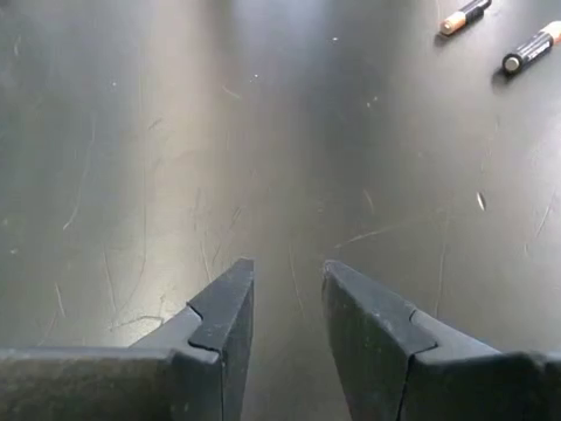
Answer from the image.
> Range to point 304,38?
About 0.277 metres from the camera.
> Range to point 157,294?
About 0.196 metres from the camera.
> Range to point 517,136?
About 0.250 metres from the camera.
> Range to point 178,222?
About 0.213 metres from the camera.
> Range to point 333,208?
About 0.222 metres from the camera.
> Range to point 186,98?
About 0.249 metres from the camera.
